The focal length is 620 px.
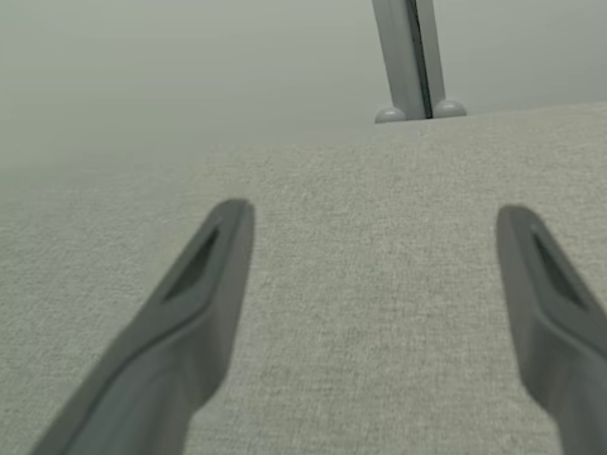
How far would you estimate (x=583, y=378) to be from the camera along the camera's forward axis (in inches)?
2.81

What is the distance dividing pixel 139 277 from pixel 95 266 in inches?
1.39

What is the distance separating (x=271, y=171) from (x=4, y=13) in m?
0.547

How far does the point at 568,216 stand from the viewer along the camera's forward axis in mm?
275

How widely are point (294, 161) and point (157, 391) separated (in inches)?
13.09

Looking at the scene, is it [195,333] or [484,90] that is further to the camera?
[484,90]

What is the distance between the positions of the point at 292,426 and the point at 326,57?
0.534 meters

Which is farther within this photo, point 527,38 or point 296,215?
point 527,38

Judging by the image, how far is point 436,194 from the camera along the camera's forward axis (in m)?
0.319

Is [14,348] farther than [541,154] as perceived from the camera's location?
No

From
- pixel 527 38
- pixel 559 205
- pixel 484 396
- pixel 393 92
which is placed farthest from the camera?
pixel 393 92

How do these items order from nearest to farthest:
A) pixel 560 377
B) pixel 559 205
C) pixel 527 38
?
pixel 560 377, pixel 559 205, pixel 527 38

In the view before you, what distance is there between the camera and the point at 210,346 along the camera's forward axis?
85mm

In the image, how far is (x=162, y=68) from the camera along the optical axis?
0.752m

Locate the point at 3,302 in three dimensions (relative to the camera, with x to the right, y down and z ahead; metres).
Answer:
(-0.153, 0.038, 0.338)

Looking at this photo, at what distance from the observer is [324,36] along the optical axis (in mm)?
672

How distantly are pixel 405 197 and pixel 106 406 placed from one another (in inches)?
10.53

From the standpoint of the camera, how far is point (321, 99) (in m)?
0.720

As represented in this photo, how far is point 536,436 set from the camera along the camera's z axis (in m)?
0.194

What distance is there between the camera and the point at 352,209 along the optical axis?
0.326 meters

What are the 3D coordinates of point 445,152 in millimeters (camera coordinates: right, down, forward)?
(86, -46, 362)

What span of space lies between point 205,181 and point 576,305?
34.0 cm

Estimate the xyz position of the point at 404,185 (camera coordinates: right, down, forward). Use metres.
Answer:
(0.056, -0.024, 0.337)
